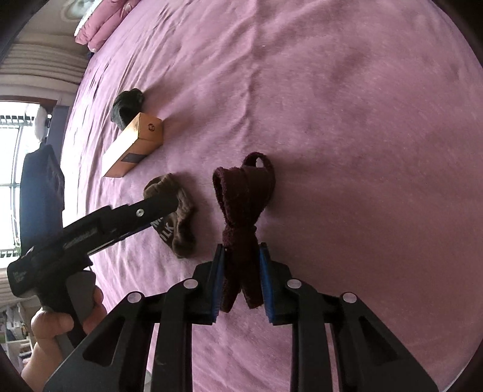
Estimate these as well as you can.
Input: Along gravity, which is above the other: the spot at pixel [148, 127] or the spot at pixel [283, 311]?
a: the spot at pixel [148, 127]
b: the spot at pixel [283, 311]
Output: b
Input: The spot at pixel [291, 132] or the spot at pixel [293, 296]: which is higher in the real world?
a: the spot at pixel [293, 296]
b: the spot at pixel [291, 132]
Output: a
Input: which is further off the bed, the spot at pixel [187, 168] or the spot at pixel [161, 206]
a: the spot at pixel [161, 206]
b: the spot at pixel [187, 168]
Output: a
